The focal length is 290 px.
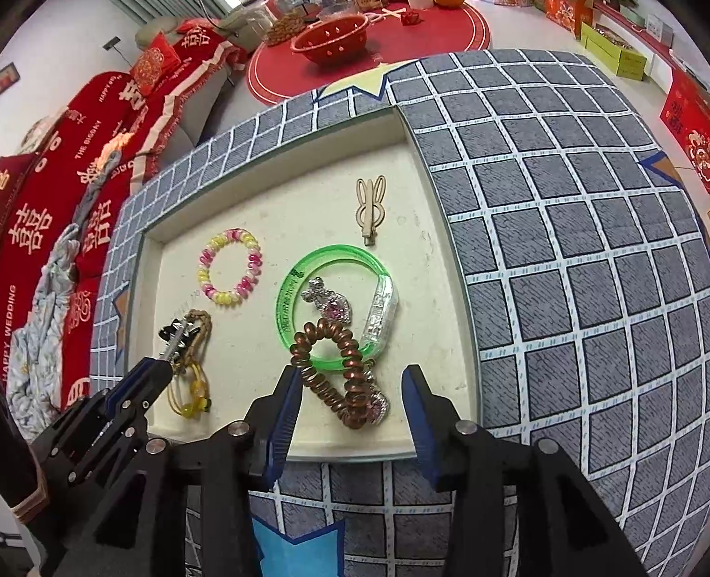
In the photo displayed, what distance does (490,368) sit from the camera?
13.8 centimetres

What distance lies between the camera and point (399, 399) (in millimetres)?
148

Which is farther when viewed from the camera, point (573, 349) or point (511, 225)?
point (511, 225)

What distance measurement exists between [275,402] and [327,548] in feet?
0.458

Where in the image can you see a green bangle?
(311, 282)

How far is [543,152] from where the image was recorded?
0.159 meters

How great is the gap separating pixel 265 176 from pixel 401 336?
16.9 centimetres

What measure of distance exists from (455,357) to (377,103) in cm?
22.6

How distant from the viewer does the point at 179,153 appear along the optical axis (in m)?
1.039

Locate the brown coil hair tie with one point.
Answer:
(340, 371)

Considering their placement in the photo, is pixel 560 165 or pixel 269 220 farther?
pixel 269 220

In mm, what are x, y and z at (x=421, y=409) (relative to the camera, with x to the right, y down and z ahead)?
(22, 39, 85)

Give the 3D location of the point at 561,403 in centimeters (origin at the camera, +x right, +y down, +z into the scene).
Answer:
(11.2, 6.0, 11.7)

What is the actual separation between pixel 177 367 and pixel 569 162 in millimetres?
346

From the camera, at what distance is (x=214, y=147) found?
0.309 meters

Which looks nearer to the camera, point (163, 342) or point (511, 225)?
point (511, 225)

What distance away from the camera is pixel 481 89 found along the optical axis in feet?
0.634

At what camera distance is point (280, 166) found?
21.2 centimetres

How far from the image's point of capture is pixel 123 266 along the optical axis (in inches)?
12.62
